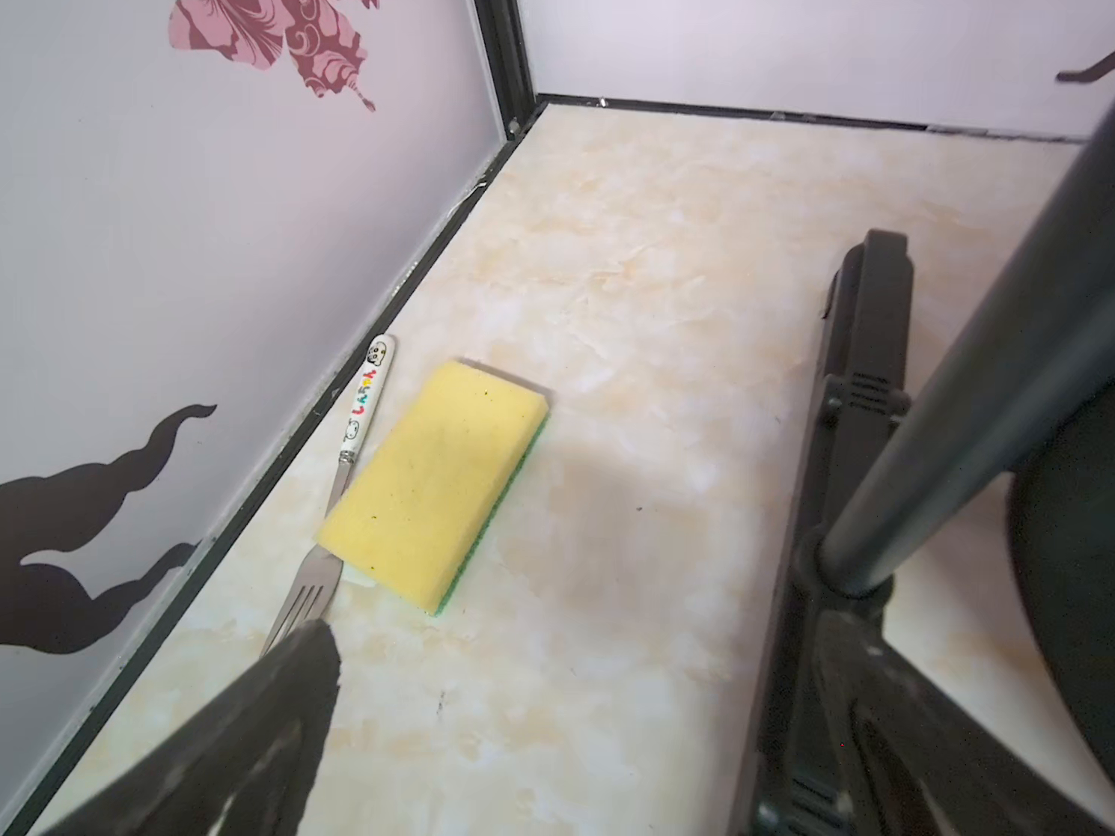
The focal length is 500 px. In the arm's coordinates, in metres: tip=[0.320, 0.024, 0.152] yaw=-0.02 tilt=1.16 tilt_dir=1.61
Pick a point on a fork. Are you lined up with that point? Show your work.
Fork: pixel (312, 599)
Where the gripper would land if lowered straight down: (614, 736)
Offset right in the picture ≈ -0.148 m
Offset up in the picture ≈ 0.055 m
Picture right, in the arm's axes = (cos(yaw), sin(yaw)) = (cos(-0.02), sin(-0.02)) = (1.000, -0.020)
Picture up, in the arm's axes = (-sin(yaw), cos(yaw)) = (0.020, 1.000)
Move = offset right · picture right + offset up · picture up = -0.148 · (1.000, -0.020) + 0.055 · (0.020, 1.000) = (-0.147, 0.058) m
New position = tip + move = (0.320, 0.024) + (-0.147, 0.058) = (0.173, 0.082) m
Distance to move = √((-0.147)² + 0.058²) = 0.158 m
Lined up (within 0.02 m)? 0.158 ≥ 0.02, so no
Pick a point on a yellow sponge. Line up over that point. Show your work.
Yellow sponge: pixel (438, 483)
Where the gripper would land if lowered straight down: (614, 736)
Offset right in the picture ≈ -0.084 m
Offset up in the picture ≈ 0.101 m
Picture right, in the arm's axes = (cos(yaw), sin(yaw)) = (cos(-0.02), sin(-0.02)) = (1.000, -0.020)
Picture up, in the arm's axes = (-sin(yaw), cos(yaw)) = (0.020, 1.000)
Move = offset right · picture right + offset up · picture up = -0.084 · (1.000, -0.020) + 0.101 · (0.020, 1.000) = (-0.082, 0.103) m
New position = tip + move = (0.320, 0.024) + (-0.082, 0.103) = (0.238, 0.127) m
Distance to move = √((-0.082)² + 0.103²) = 0.132 m
Lined up before the move (within 0.02 m)? 0.132 ≥ 0.02, so no
